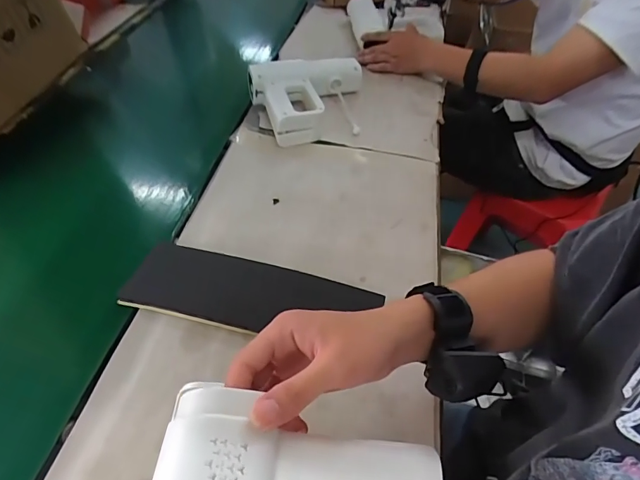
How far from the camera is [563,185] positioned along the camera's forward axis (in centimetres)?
95.8

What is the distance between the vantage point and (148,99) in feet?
4.543

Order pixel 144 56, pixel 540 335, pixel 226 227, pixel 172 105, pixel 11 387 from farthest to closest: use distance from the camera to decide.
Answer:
1. pixel 172 105
2. pixel 144 56
3. pixel 11 387
4. pixel 226 227
5. pixel 540 335

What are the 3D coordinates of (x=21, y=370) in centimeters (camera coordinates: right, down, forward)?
(-67.0, 29.4, 93.6)

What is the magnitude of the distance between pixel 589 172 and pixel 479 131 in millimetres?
263

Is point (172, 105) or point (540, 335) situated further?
point (172, 105)

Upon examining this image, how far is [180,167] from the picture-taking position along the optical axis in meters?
1.676

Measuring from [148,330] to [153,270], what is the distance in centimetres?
7.1

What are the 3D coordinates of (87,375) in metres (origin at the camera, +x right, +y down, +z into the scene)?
(-0.575, 0.336, 1.031)

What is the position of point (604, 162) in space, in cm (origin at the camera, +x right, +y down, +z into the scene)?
(60.6, -16.5, 88.6)

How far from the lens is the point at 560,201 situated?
101.2 centimetres

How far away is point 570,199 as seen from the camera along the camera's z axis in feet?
3.323

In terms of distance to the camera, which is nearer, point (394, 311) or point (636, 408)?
point (636, 408)

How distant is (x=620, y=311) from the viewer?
296 mm

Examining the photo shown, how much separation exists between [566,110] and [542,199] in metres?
0.253

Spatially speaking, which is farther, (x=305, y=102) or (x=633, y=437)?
(x=305, y=102)

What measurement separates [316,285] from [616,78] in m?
0.647

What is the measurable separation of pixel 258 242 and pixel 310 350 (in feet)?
0.891

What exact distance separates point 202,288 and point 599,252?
1.323 feet

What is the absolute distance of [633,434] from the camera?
0.239m

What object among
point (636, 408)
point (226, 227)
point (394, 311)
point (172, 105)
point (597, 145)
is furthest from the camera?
point (172, 105)

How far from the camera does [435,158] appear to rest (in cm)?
68.7

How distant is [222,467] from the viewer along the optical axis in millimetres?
226
